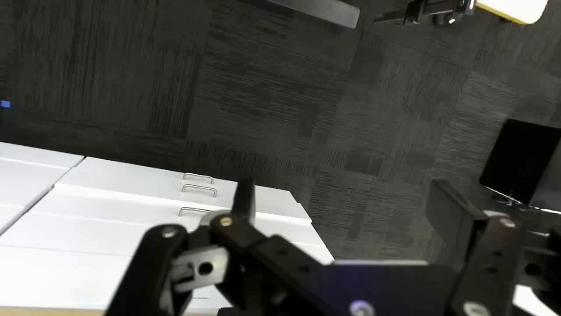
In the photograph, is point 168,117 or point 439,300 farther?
point 168,117

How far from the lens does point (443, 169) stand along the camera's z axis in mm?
1774

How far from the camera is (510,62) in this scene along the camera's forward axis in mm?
1669

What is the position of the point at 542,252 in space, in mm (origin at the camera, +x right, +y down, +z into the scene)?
(89, 32, 111)

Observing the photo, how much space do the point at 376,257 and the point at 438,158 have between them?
25.77 inches

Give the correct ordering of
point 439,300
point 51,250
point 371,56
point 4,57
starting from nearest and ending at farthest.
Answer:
point 439,300, point 51,250, point 4,57, point 371,56

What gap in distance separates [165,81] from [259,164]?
0.537m

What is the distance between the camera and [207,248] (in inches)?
4.35

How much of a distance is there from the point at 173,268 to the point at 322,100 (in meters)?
1.433

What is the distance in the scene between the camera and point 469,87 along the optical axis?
1651 mm

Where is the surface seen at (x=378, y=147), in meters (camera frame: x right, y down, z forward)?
(0.485, -0.057, 1.628)

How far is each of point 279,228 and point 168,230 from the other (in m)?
0.956

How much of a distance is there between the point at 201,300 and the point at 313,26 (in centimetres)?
115.7

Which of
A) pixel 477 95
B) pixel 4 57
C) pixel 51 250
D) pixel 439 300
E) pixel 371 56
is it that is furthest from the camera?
pixel 477 95

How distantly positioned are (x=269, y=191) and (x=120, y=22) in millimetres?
862

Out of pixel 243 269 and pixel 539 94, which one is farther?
pixel 539 94

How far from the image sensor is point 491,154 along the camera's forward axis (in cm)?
182.6

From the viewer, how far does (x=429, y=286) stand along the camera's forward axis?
87mm

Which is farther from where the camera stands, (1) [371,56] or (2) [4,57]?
(1) [371,56]

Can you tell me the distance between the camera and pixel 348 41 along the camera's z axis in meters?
1.423

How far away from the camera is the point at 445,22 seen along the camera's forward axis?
1.508 meters

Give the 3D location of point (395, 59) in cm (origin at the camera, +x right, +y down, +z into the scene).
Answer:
(52.6, -46.7, 150.3)

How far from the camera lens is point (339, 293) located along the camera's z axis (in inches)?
2.89
